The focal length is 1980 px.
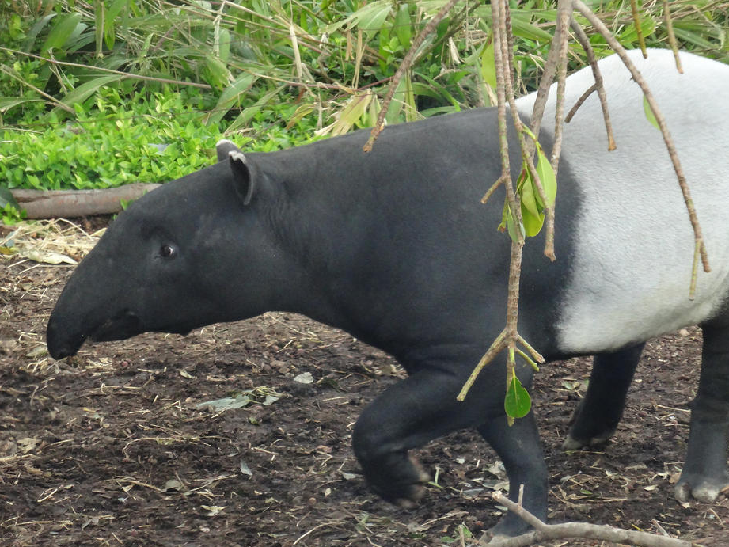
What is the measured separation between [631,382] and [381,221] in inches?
91.5

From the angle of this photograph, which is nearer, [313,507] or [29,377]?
[313,507]

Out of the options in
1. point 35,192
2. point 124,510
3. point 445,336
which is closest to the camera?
point 445,336

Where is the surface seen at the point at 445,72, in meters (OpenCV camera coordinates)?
(0.55, -1.38, 13.58)

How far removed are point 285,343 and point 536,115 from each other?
6.58 metres

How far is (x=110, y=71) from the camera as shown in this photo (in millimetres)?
14419

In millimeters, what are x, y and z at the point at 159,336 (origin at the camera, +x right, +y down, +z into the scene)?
(-1028, 314, 9920)

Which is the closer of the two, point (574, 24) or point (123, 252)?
point (574, 24)

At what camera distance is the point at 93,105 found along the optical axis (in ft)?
48.2

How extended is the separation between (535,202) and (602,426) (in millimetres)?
4415

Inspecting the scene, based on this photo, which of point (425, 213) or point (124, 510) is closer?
point (425, 213)

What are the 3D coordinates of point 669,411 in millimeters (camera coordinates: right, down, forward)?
(1266, 572, 8208)

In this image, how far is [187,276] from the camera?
6.15 m

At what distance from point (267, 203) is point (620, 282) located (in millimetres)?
1116

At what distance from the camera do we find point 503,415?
6.20 m

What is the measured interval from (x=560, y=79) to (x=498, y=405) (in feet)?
9.79

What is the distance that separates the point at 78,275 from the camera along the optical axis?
6186 millimetres

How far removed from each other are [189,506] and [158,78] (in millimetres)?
7683

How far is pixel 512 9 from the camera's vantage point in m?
12.6

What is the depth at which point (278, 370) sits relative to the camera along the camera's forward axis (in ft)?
30.3

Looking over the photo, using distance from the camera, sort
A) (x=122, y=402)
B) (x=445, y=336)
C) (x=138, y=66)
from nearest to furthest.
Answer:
(x=445, y=336) → (x=122, y=402) → (x=138, y=66)

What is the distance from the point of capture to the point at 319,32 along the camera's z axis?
14129mm

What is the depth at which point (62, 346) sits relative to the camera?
20.7 ft
